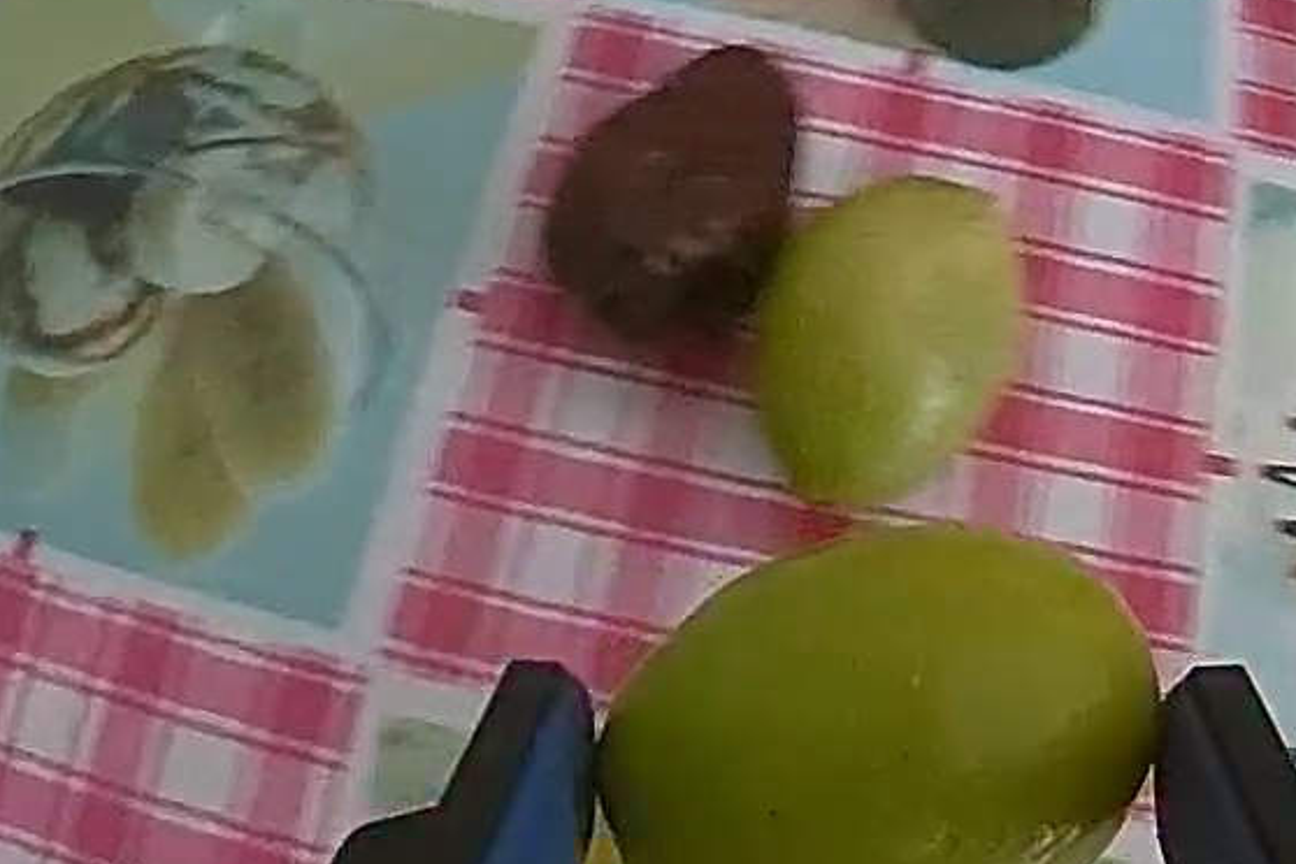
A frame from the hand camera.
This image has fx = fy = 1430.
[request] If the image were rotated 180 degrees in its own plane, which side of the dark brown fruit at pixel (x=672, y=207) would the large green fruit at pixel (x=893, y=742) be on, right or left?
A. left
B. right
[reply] A
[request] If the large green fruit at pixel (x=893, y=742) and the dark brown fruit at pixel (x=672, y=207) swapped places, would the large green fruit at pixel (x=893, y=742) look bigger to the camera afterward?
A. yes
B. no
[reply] B
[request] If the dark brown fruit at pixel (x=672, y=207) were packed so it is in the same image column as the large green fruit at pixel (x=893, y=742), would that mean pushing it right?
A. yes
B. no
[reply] A
